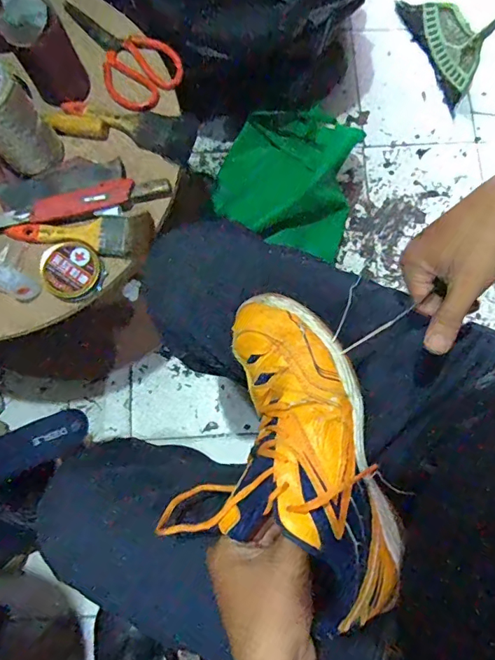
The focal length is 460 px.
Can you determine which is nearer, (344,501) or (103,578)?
(344,501)

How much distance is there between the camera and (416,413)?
41.0 cm

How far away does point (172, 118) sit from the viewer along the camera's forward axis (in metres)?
0.620

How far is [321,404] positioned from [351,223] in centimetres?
68.3

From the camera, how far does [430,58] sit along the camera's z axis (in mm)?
1035

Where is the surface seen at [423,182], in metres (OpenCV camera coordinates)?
(0.369, -0.307, 0.962)

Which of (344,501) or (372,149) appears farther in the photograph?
(372,149)

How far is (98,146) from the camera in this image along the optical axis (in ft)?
2.076

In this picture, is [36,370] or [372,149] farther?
[372,149]

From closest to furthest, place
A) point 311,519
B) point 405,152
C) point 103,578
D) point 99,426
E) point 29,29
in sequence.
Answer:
point 311,519
point 29,29
point 103,578
point 99,426
point 405,152

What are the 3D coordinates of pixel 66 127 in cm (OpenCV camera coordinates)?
(-23.1, -25.8, 62.5)

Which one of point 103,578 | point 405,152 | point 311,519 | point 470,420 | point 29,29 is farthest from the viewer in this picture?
point 405,152

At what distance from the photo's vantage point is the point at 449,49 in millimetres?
998

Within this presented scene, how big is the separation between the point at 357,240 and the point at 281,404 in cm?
66.4

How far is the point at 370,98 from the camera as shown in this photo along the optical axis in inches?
39.62

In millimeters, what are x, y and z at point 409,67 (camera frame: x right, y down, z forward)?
(356, -573, 1026)

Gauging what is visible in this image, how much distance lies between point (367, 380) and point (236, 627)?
231 millimetres

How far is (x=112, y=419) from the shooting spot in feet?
2.862

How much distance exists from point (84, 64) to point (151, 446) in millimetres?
599

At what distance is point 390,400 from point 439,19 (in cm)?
97.5

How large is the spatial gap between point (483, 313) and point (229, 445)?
56.1 cm

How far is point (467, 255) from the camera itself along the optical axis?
0.347 m

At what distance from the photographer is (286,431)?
0.342 meters
